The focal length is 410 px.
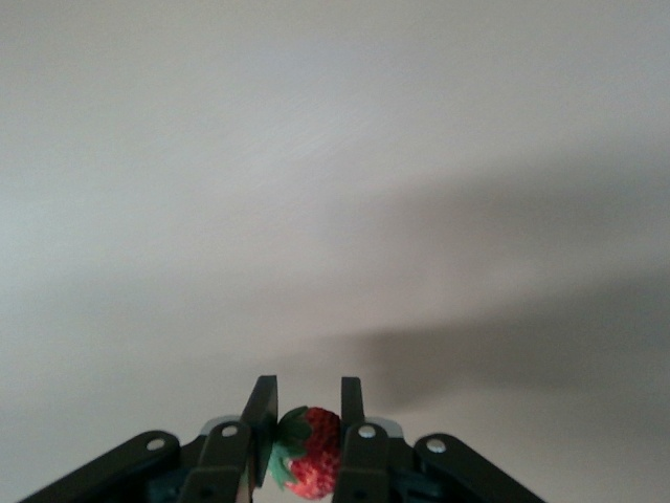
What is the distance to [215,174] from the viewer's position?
0.703 ft

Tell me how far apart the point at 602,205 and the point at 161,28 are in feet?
0.750

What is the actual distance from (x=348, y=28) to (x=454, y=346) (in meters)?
0.161

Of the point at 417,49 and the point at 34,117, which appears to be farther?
the point at 34,117

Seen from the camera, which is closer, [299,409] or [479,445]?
[299,409]

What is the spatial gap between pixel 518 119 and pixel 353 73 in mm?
78

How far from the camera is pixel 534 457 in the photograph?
0.208 metres

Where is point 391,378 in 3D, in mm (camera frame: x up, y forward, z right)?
(-67, 216, 28)

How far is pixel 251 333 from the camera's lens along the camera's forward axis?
0.229 meters

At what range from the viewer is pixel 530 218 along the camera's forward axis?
18.5 cm

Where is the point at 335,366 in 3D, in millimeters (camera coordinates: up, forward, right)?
(-62, 221, -1)

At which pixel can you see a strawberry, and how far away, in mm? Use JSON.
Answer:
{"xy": [311, 462], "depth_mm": 136}

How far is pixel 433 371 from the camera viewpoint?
21.0 cm

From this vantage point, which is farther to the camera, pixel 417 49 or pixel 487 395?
pixel 487 395

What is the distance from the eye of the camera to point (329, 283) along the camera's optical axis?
0.697 feet

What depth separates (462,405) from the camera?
0.211m

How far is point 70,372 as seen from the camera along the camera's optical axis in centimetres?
26.6

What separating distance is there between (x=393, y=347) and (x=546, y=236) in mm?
92
